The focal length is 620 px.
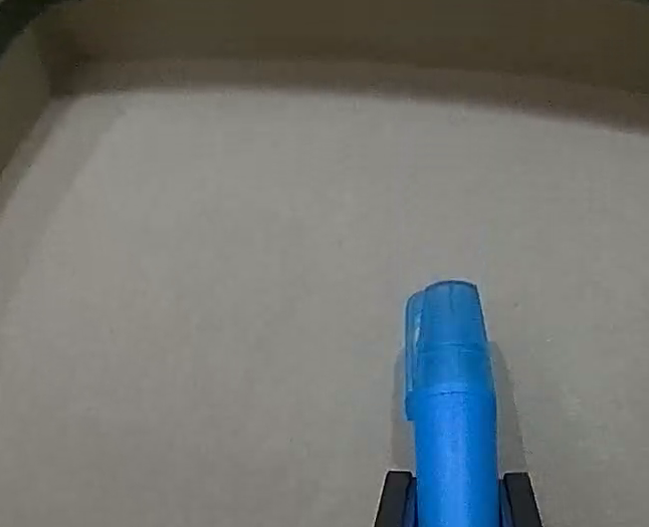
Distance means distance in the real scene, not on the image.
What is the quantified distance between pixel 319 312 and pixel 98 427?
0.226 feet

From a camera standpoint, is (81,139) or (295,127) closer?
(295,127)

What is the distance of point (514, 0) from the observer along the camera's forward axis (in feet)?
0.547

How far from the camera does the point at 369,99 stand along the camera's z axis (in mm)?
200

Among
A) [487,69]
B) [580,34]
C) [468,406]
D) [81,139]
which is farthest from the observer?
[81,139]

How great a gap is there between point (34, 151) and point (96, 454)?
141 mm

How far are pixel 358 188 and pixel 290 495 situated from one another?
8.9 cm

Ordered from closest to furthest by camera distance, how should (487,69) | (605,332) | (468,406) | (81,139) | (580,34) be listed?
(468,406) → (605,332) → (580,34) → (487,69) → (81,139)

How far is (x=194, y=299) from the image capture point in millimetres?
173

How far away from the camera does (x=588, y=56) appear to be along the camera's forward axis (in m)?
0.169

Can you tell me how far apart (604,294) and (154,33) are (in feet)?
0.614

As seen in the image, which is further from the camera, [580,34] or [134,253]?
[134,253]

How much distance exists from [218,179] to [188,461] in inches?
3.55

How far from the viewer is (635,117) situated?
0.170 meters

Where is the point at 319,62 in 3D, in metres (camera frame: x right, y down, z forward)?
(-0.004, -0.070, 0.210)

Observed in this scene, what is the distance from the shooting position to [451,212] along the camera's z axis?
0.549 ft

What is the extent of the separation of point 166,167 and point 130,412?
0.283 ft

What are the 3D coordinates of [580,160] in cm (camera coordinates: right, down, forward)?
(7.2, -3.1, 16.7)

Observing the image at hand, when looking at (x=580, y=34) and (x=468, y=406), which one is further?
(x=580, y=34)

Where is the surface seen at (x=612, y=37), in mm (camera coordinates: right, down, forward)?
(81, -70, 161)

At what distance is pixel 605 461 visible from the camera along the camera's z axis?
0.121 metres

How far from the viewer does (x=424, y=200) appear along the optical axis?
172 mm

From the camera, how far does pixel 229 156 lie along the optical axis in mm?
201
